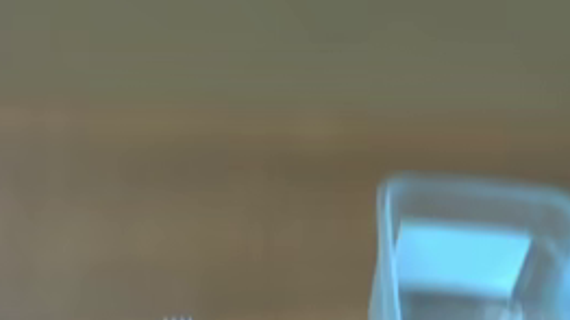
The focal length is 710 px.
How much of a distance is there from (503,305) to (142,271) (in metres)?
0.250

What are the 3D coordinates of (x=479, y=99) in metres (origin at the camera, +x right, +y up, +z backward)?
(0.187, 0.058, -0.660)

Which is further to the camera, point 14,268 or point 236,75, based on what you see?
point 236,75

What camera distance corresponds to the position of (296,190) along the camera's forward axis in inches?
22.52

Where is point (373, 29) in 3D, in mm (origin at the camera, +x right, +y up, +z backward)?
(78, 113, -608)

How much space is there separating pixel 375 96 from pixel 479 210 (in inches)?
9.17

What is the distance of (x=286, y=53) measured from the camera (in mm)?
619

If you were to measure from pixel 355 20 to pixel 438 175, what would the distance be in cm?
15.1

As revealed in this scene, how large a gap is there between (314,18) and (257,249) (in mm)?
206

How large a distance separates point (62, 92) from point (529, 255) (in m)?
0.413

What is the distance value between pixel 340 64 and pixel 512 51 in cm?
15.9

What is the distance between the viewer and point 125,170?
57.1cm

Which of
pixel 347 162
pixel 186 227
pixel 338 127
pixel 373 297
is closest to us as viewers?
pixel 373 297

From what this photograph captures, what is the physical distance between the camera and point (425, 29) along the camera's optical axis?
2.001 ft

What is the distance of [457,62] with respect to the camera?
633 millimetres

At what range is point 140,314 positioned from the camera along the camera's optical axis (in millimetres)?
461

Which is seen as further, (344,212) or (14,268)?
(344,212)

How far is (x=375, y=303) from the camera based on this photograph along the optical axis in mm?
467

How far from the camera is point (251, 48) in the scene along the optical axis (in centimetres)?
61.4

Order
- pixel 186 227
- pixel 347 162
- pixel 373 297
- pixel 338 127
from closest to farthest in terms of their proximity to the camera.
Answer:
pixel 373 297 < pixel 186 227 < pixel 347 162 < pixel 338 127

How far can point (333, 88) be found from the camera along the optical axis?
0.644m

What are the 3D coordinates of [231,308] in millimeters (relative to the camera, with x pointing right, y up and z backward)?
(-33, -97, -471)
